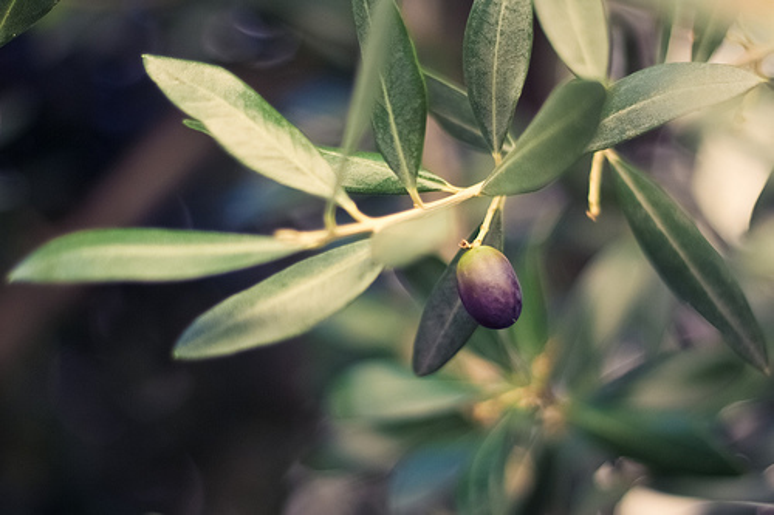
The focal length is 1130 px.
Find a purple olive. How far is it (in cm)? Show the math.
Position in the image: (489, 288)
Endpoints: (474, 248), (505, 327)
Span in pixels = sqrt((505 - 474)**2 + (327 - 248)**2) = 85 px
Physical span ~ 1.8 cm
Depth = focal length * physical span / span in pixels = 1130 * 1.8 / 85 = 23.9 cm
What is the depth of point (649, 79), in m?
0.233
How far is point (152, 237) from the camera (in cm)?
24.6
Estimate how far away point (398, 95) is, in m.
0.238
